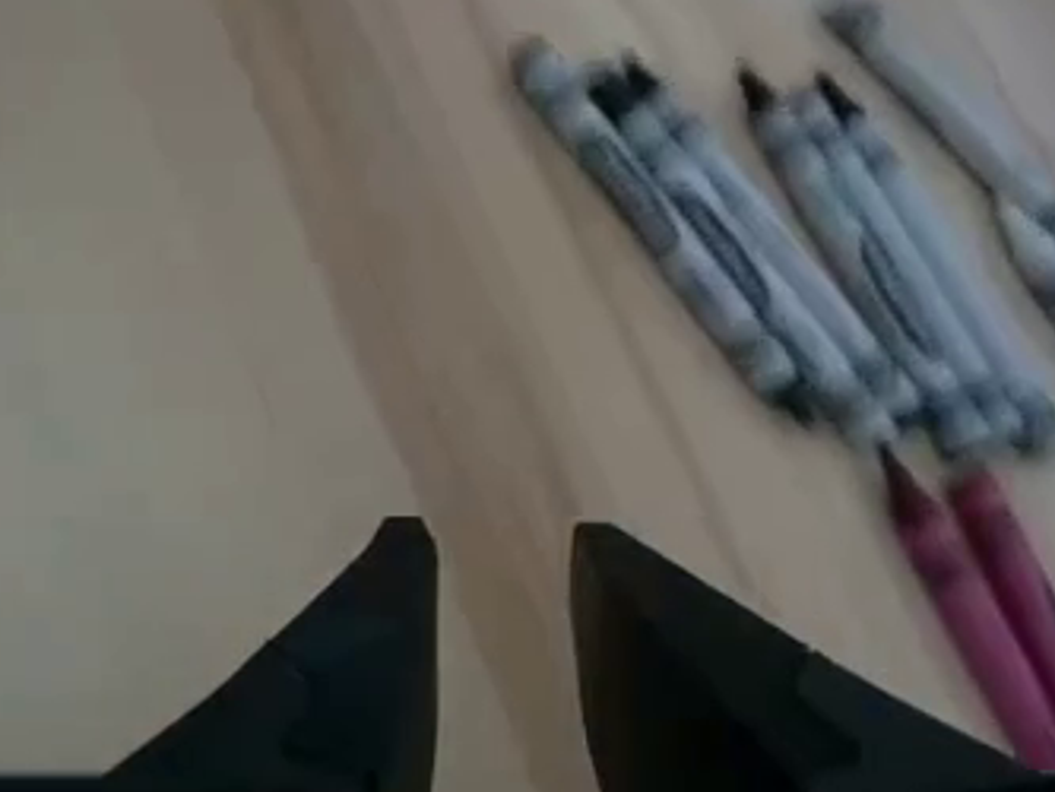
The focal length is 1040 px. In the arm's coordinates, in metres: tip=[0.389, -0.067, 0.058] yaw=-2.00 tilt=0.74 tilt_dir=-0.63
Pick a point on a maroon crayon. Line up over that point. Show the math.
Maroon crayon: pixel (936, 552)
Spot straight below the gripper: (410, 637)
Error right in the picture ≈ 0.096 m
Error up in the picture ≈ 0.018 m
Picture right, in the arm's axes = (cos(yaw), sin(yaw)) = (cos(-2.00), sin(-2.00)) = (-0.416, -0.909)
Picture up, in the arm's axes = (-sin(yaw), cos(yaw)) = (0.909, -0.416)
Move = error right * picture right + error up * picture up = 0.096 * (-0.416, -0.909) + 0.018 * (0.909, -0.416) = (-0.024, -0.095) m
New position = tip + move = (0.389, -0.067) + (-0.024, -0.095) = (0.365, -0.162) m
Distance to move = sqrt((-0.024)^2 + (-0.095)^2) = 0.098 m
Lined up before the move (within 0.02 m)? 0.098 >= 0.02, so no
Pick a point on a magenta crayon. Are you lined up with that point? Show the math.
Magenta crayon: pixel (986, 517)
Spot straight below the gripper: (410, 637)
Error right in the picture ≈ 0.108 m
Error up in the picture ≈ 0.024 m
Picture right, in the arm's axes = (cos(yaw), sin(yaw)) = (cos(-2.00), sin(-2.00)) = (-0.416, -0.909)
Picture up, in the arm's axes = (-sin(yaw), cos(yaw)) = (0.909, -0.416)
Move = error right * picture right + error up * picture up = 0.108 * (-0.416, -0.909) + 0.024 * (0.909, -0.416) = (-0.023, -0.108) m
New position = tip + move = (0.389, -0.067) + (-0.023, -0.108) = (0.366, -0.175) m
Distance to move = sqrt((-0.023)^2 + (-0.108)^2) = 0.110 m
Lined up (within 0.02 m)? 0.110 >= 0.02, so no
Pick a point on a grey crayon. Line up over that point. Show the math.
Grey crayon: pixel (543, 71)
Spot straight below the gripper: (410, 637)
Error right in the picture ≈ 0.024 m
Error up in the picture ≈ 0.109 m
Picture right, in the arm's axes = (cos(yaw), sin(yaw)) = (cos(-2.00), sin(-2.00)) = (-0.416, -0.909)
Picture up, in the arm's axes = (-sin(yaw), cos(yaw)) = (0.909, -0.416)
Move = error right * picture right + error up * picture up = 0.024 * (-0.416, -0.909) + 0.109 * (0.909, -0.416) = (0.089, -0.067) m
New position = tip + move = (0.389, -0.067) + (0.089, -0.067) = (0.478, -0.134) m
Distance to move = sqrt(0.089^2 + (-0.067)^2) = 0.111 m
Lined up before the move (within 0.02 m)? 0.111 >= 0.02, so no
